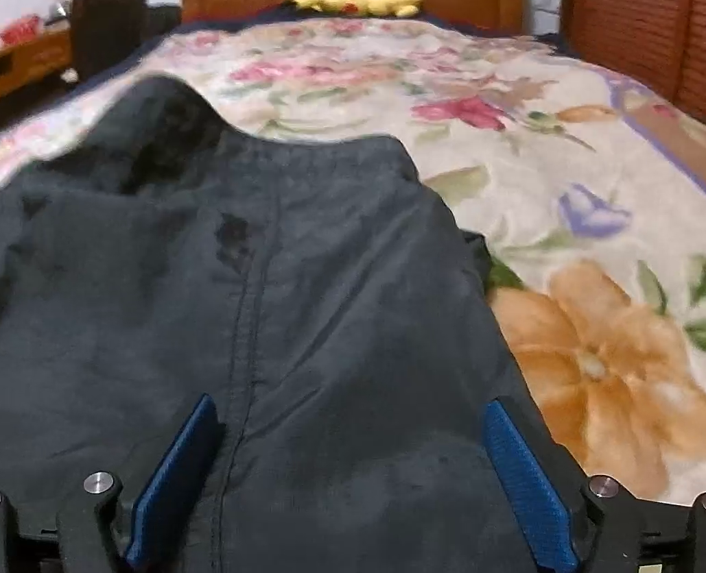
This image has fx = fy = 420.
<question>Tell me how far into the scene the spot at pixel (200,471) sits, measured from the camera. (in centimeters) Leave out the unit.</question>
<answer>9.5</answer>
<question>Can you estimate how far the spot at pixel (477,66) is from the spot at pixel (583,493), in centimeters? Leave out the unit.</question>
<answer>91.8</answer>
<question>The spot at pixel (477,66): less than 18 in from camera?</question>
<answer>no</answer>
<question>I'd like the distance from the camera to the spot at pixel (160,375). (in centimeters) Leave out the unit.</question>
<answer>14.0</answer>
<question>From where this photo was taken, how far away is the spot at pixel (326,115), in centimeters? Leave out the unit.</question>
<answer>50.0</answer>
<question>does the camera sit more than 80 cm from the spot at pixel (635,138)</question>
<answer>no</answer>
